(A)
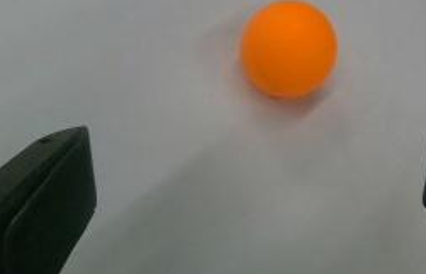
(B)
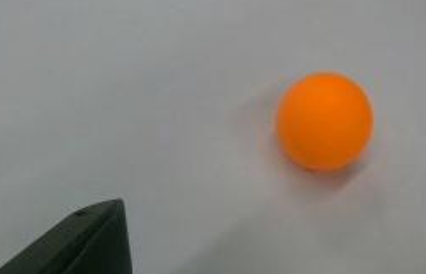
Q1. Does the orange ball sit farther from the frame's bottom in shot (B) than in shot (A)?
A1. No.

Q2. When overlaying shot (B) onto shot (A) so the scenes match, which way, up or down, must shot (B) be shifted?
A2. Up.

